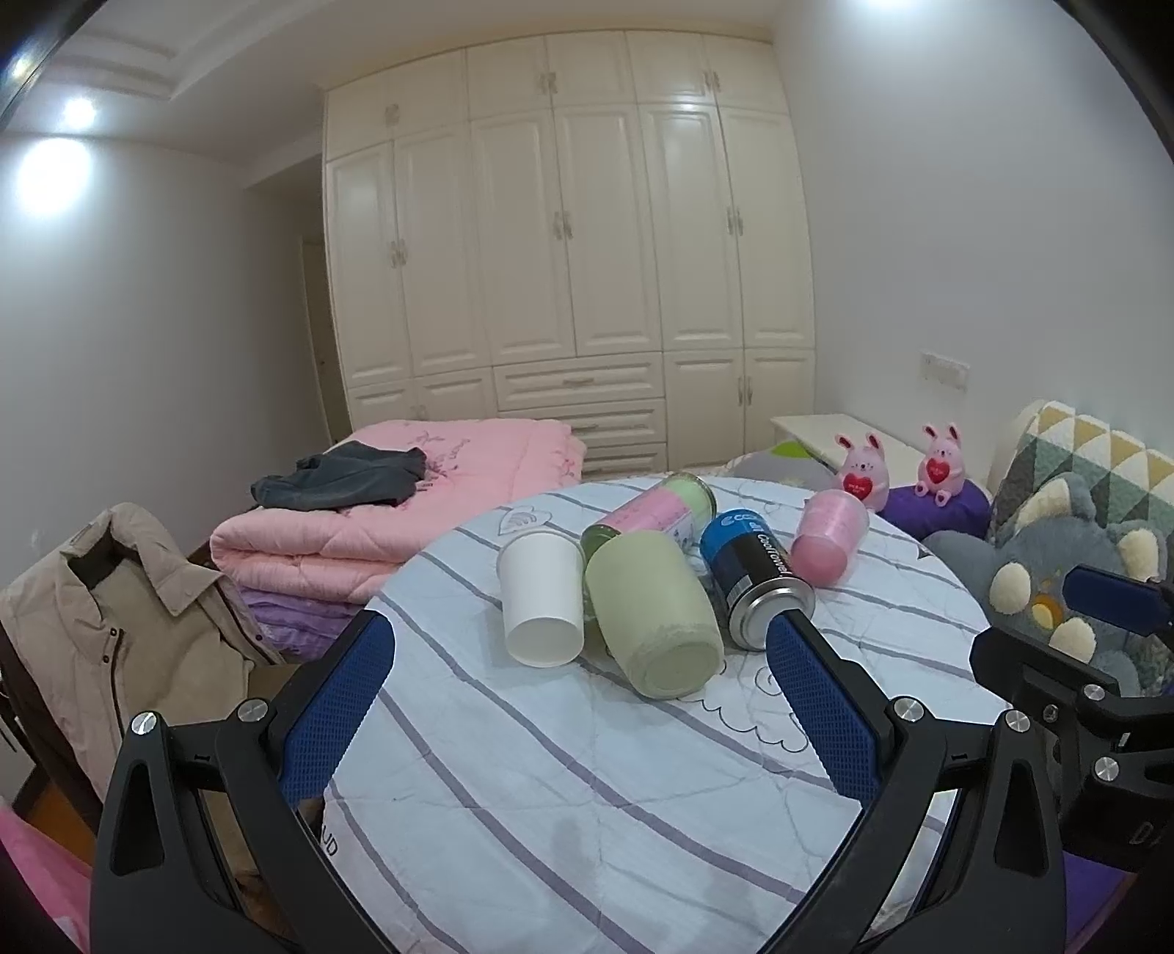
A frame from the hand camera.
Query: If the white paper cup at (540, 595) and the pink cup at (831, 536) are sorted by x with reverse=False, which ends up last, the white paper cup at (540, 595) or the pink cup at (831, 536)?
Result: The pink cup.
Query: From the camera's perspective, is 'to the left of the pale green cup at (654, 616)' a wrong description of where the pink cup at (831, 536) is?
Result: Yes.
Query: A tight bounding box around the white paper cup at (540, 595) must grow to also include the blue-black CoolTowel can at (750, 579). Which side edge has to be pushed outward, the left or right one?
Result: Right.
